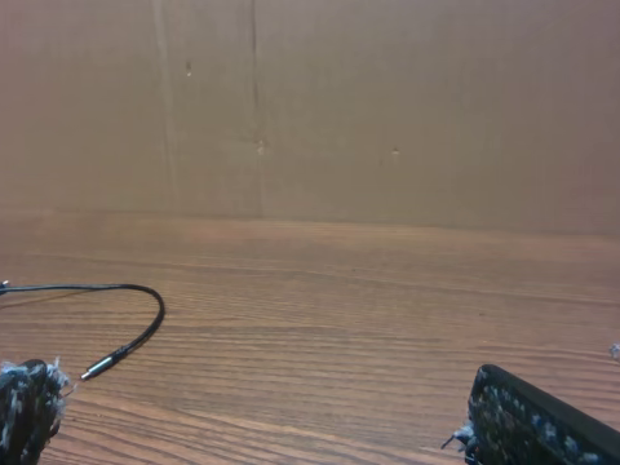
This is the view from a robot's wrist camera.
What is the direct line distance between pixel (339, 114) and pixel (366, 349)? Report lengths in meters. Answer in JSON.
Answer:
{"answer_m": 0.333}
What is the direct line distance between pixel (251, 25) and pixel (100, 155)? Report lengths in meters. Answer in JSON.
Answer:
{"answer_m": 0.322}
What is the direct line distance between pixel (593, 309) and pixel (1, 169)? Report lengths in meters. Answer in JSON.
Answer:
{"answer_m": 0.888}
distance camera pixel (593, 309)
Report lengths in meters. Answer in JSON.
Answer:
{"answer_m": 0.446}
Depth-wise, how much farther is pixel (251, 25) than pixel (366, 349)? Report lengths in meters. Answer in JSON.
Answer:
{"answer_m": 0.166}
